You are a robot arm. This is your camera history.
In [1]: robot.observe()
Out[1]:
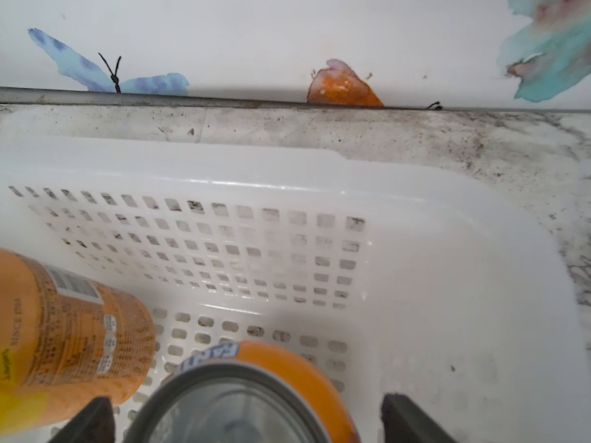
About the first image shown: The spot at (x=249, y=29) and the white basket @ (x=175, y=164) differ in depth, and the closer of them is the white basket @ (x=175, y=164).
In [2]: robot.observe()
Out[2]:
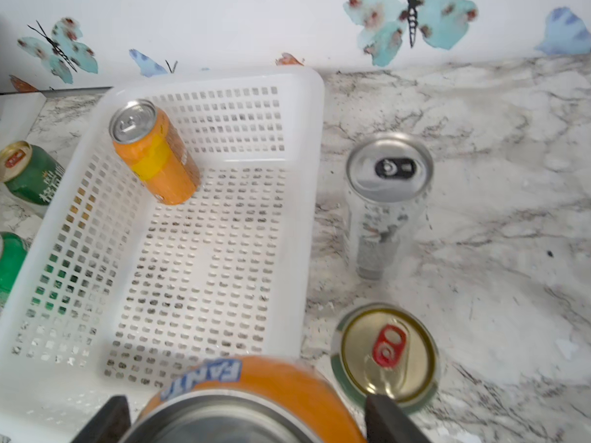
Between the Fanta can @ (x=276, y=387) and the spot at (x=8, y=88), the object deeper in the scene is the spot at (x=8, y=88).
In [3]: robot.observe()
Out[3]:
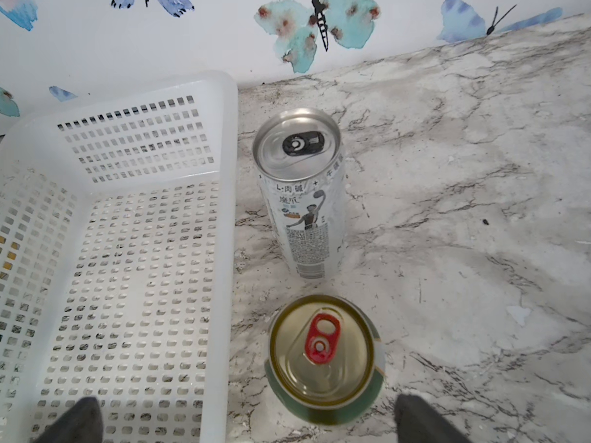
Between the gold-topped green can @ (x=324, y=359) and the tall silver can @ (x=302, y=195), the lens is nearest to the gold-topped green can.
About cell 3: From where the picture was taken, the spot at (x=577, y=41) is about 42.1 cm away.
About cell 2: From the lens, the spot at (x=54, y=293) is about 28.3 cm away.
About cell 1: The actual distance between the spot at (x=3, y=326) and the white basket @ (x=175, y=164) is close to 7.6 cm.
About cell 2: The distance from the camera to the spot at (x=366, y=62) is 47.6 cm.
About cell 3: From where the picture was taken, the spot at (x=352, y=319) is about 17.9 cm away.
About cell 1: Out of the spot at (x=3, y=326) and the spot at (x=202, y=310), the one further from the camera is the spot at (x=202, y=310).
